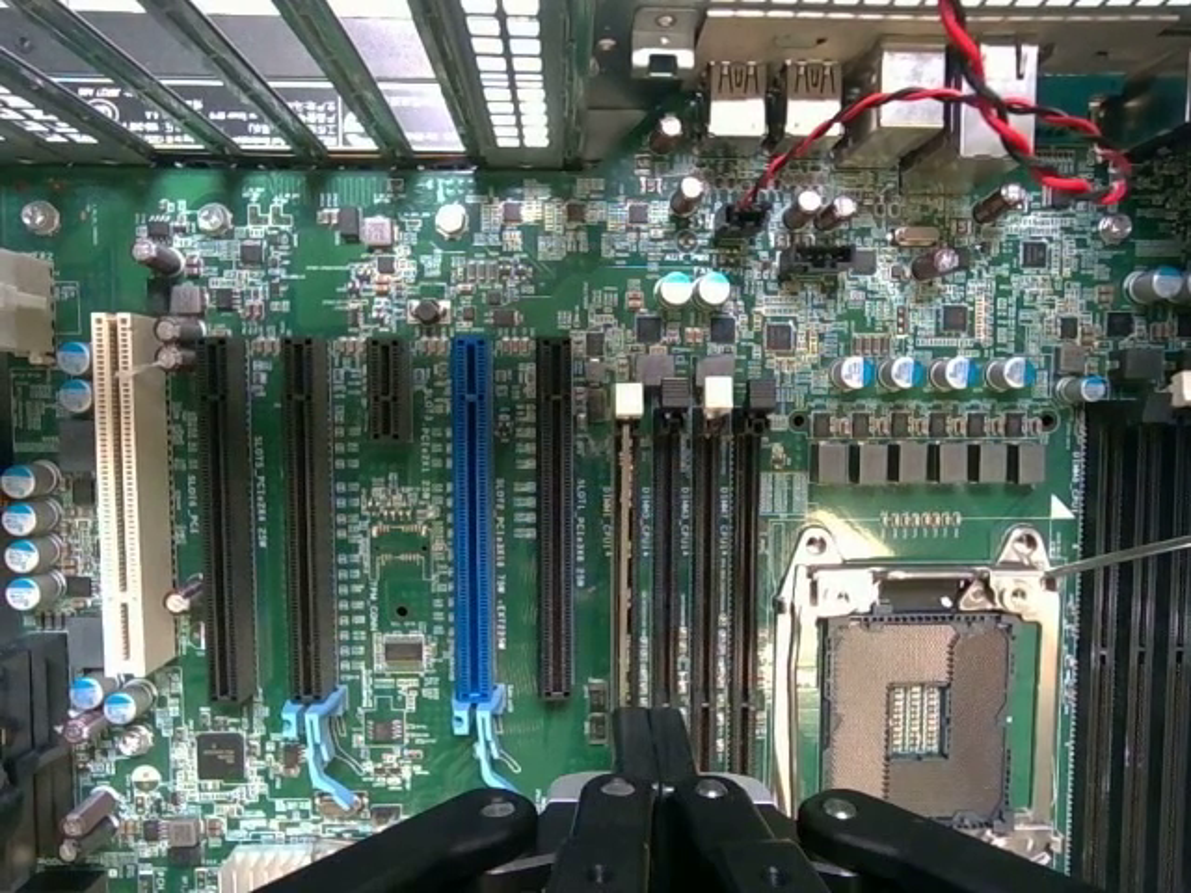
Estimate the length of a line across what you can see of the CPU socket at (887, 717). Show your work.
Physical size ≈ 4.9 cm
Endpoints: (825, 716), (1003, 721)
Apparent size = sqrt((1003 - 825)^2 + (721 - 716)^2) = 178 px
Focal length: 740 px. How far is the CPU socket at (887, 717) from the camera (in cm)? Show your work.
Depth = focal length * physical size / apparent size = 740 * 4.9 / 178 = 20.4 cm
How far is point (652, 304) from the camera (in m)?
0.188
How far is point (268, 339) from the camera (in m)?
0.184
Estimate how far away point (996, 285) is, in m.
0.191
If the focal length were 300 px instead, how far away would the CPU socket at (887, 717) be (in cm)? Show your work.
Depth = focal length * physical size / apparent size = 300 * 4.9 / 178 = 8.3 cm
